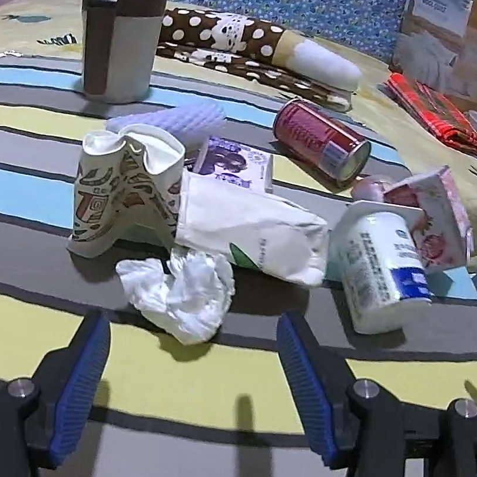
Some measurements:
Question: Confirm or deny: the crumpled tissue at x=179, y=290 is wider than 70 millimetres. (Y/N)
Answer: N

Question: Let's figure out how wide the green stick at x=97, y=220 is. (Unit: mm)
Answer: I can't spot any green stick.

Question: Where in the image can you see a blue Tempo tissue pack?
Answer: I can't answer that: there isn't a blue Tempo tissue pack in the photo.

